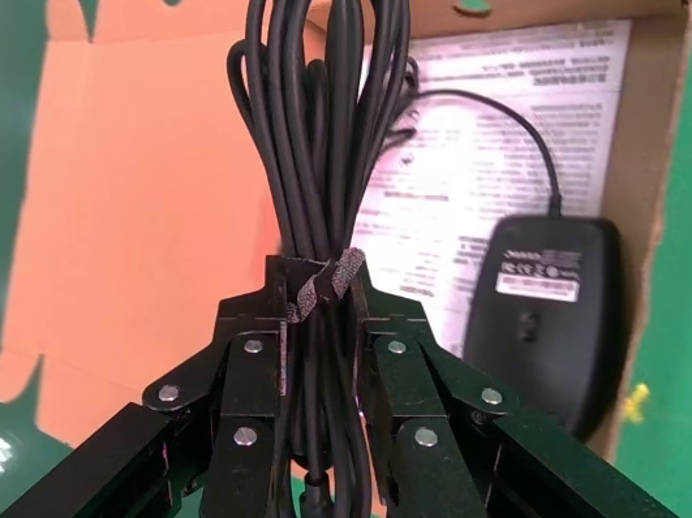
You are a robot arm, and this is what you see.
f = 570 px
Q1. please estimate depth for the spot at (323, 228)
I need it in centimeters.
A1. about 14.8 centimeters

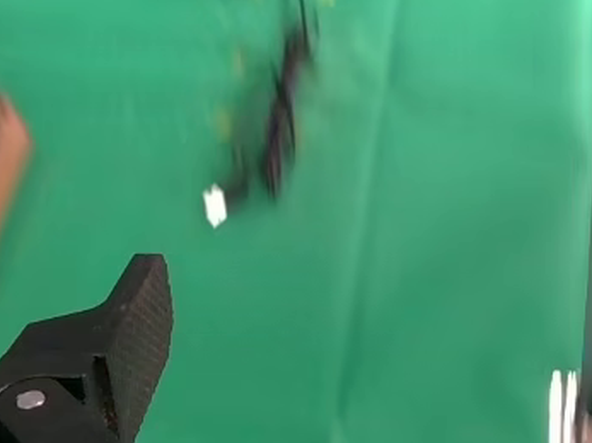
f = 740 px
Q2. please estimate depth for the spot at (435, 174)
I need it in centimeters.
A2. about 50.0 centimeters

